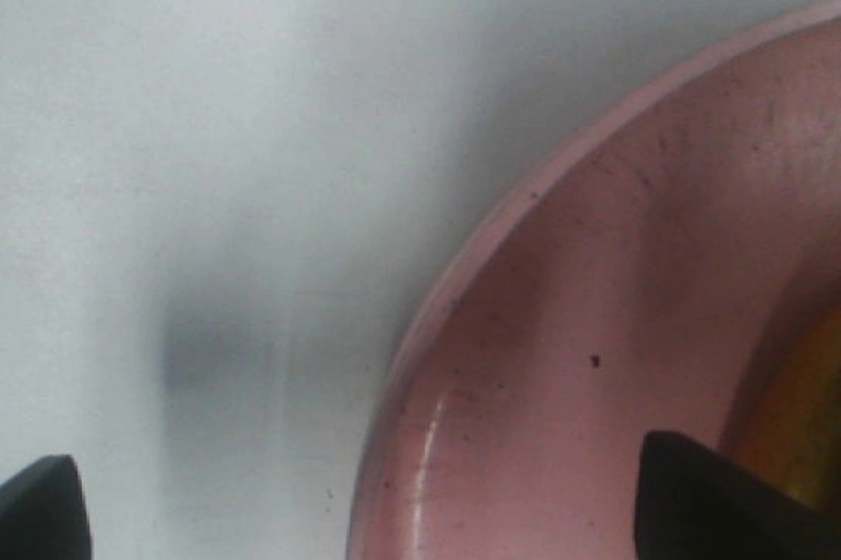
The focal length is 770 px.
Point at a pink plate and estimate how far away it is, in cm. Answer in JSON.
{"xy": [626, 299], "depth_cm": 15.4}
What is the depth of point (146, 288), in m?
0.150
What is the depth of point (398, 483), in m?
0.160
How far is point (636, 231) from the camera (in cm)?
15.0
